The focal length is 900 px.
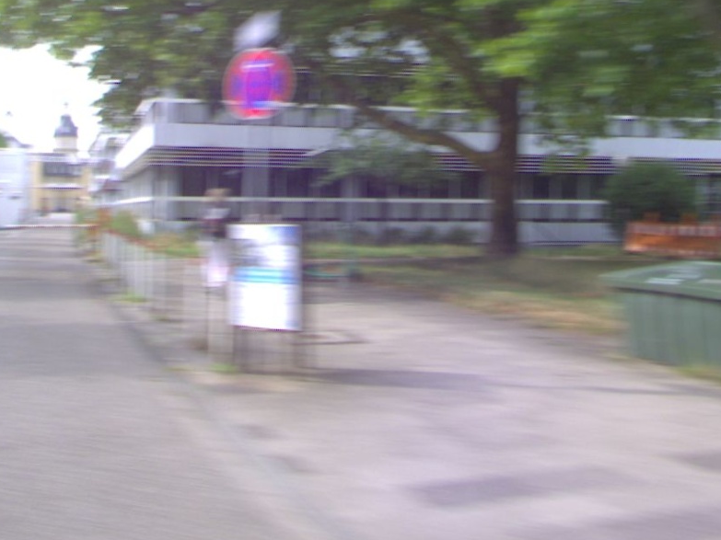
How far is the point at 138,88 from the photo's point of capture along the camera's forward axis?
22687 millimetres

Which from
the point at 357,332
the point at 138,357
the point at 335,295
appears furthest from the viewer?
the point at 335,295

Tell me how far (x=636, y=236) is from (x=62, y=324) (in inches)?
901

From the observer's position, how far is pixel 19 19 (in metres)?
18.0

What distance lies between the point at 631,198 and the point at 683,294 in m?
29.1

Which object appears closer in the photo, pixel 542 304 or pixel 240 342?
pixel 240 342

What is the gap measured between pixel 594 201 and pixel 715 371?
33570 millimetres

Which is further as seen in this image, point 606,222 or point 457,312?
point 606,222

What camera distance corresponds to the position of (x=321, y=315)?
12.3 metres

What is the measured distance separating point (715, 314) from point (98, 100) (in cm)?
1993

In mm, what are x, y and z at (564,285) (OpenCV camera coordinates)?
(3473, 240, 15817)

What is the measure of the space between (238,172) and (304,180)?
3113 mm

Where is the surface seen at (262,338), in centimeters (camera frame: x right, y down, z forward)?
(-106, 71, 977)

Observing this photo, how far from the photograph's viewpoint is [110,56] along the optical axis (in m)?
23.7

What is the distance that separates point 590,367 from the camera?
8.35 metres

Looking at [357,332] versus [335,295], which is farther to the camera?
[335,295]

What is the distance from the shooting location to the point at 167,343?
9560 mm

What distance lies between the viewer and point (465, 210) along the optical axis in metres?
39.4

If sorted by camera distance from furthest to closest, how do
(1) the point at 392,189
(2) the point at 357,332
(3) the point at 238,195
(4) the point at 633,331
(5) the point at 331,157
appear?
(3) the point at 238,195, (1) the point at 392,189, (5) the point at 331,157, (2) the point at 357,332, (4) the point at 633,331

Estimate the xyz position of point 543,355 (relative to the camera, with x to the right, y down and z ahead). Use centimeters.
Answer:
(179, 79, 908)

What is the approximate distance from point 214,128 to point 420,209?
9.52 meters

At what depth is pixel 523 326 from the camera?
11225 mm

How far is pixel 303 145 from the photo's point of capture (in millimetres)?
36020
